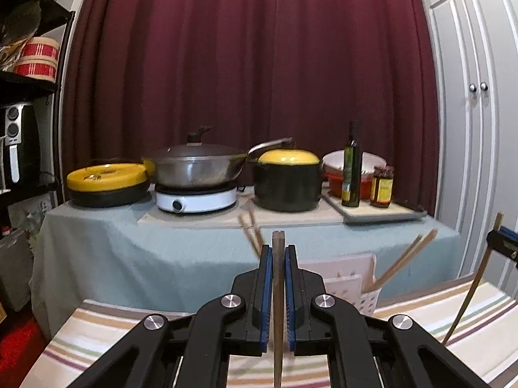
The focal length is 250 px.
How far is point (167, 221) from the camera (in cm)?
62.7
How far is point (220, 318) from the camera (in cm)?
6.8
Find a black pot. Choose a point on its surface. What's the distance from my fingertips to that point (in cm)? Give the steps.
Where the fingertips would meet: pixel (278, 256), depth ~ 13.1 cm
Black pot: pixel (288, 180), depth ~ 71.1 cm
Ahead = object depth - fingertip depth = 71.1 - 13.1 = 58.0 cm
Right of the fingertips ~ 2.8 cm
Down from the fingertips ~ -6.9 cm
Total distance = sqrt(ahead**2 + right**2 + down**2) = sqrt(58.0**2 + 2.8**2 + (-6.9)**2) = 58.5 cm
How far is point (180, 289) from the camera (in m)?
0.542
